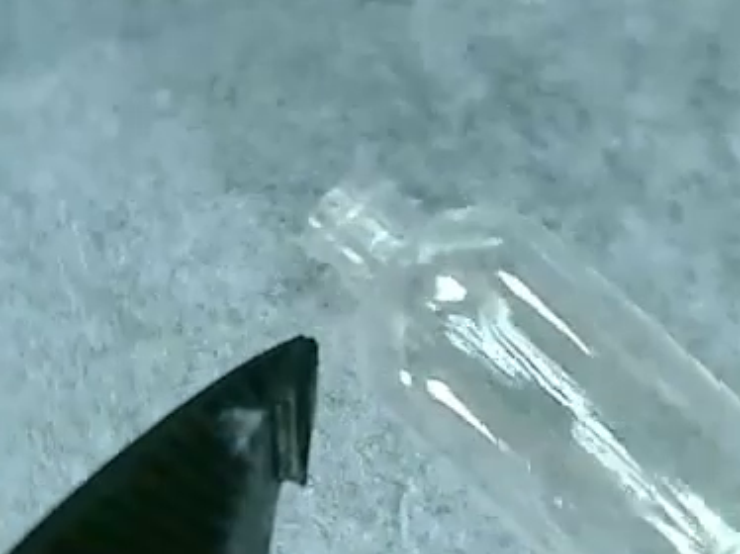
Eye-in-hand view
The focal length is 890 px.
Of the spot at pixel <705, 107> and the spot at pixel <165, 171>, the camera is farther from the spot at pixel <165, 171>.
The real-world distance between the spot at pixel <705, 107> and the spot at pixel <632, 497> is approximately 0.081 m.
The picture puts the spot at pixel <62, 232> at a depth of 0.204 m.
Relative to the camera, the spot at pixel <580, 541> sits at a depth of 0.191 m.
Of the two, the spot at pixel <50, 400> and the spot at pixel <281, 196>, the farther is the spot at pixel <50, 400>.
